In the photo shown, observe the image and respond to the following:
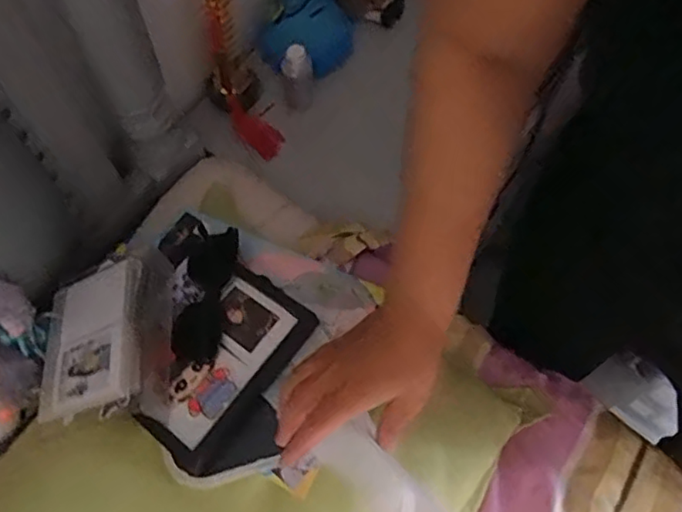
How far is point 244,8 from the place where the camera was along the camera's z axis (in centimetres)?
75.8

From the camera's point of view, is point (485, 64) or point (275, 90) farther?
point (275, 90)

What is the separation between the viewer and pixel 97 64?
23.04 inches

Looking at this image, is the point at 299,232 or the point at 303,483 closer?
the point at 303,483

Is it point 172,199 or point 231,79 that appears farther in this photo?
point 231,79

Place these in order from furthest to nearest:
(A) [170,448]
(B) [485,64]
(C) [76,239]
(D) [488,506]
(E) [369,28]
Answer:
(E) [369,28]
(C) [76,239]
(D) [488,506]
(A) [170,448]
(B) [485,64]

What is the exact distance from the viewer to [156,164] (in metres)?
0.727

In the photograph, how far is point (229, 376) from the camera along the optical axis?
0.549 meters

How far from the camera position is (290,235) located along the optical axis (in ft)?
2.382

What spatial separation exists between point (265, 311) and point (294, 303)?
0.030 metres

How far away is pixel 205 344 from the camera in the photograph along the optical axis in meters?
0.569

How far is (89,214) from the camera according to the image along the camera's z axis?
2.245 ft

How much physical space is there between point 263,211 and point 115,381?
11.07 inches

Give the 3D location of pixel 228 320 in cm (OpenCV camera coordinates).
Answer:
(-10.8, 6.1, 57.9)

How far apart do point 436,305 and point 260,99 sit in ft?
1.675

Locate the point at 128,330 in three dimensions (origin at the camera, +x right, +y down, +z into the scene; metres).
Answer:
(-0.190, 0.067, 0.533)

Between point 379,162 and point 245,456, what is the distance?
49.2cm

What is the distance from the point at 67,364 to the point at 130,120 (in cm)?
27.6

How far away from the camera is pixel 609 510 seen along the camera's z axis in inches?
23.61

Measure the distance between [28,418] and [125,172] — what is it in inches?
11.35

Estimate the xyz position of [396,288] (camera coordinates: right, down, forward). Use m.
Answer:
(0.039, 0.023, 0.437)

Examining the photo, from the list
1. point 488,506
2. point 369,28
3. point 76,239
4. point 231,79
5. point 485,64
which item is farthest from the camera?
point 369,28

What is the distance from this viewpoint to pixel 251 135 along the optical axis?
32.40 inches
